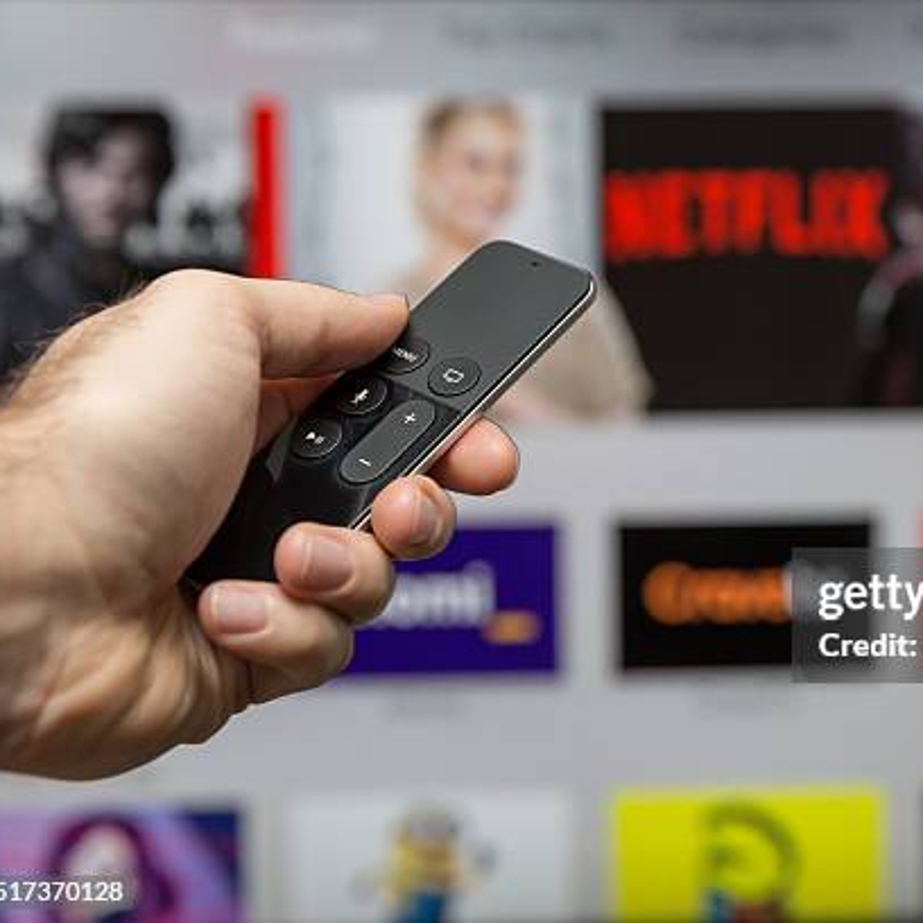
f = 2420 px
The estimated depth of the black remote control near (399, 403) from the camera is 54.6 cm.
